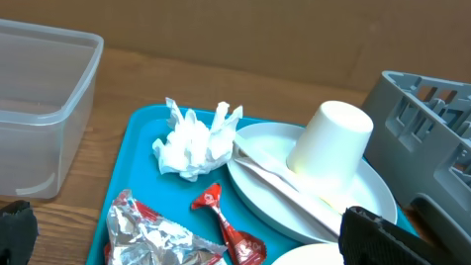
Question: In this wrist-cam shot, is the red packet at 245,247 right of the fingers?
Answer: Yes

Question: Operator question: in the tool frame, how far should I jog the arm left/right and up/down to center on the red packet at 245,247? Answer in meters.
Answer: Right by 0.048 m, then down by 0.151 m

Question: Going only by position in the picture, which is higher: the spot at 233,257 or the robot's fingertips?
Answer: The robot's fingertips

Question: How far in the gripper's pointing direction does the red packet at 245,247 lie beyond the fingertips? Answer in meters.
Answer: Approx. 0.116 m

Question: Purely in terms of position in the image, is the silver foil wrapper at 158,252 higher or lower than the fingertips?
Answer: Lower

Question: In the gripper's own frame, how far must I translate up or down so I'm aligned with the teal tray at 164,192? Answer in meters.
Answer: Down by 0.147 m

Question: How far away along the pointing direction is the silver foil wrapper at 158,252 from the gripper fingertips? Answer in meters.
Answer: Approx. 0.092 m

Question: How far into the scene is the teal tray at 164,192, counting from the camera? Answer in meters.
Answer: Approx. 0.320 m

